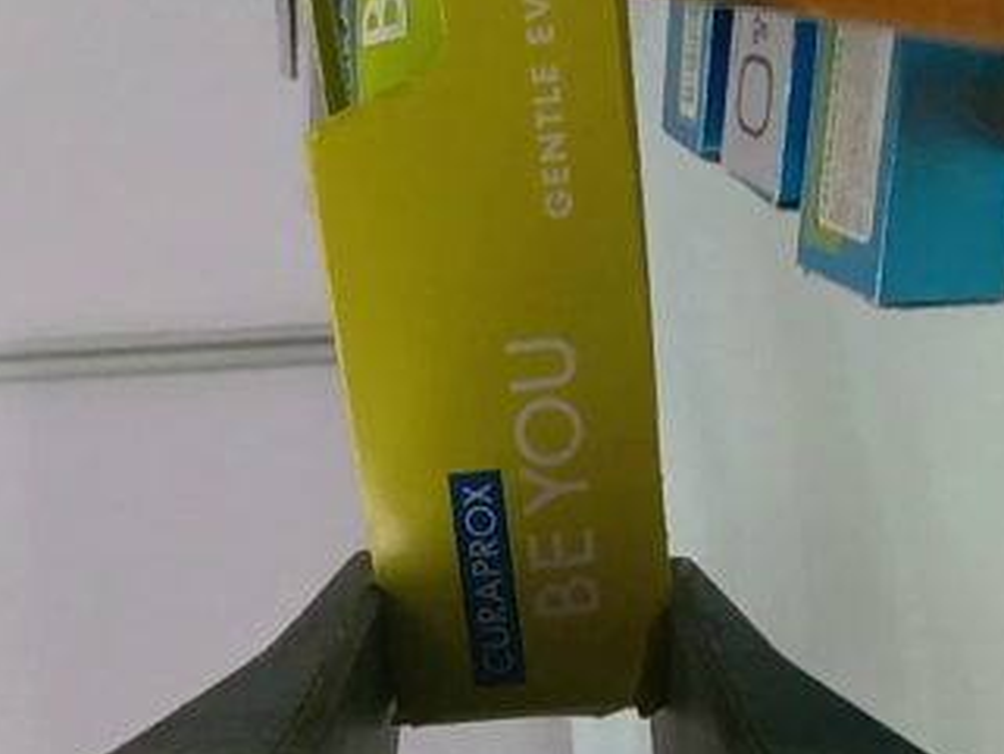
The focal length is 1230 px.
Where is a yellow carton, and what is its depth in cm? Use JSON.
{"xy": [480, 208], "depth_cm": 11.6}
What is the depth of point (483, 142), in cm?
11.4
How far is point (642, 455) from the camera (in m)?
0.120
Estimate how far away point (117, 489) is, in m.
1.057
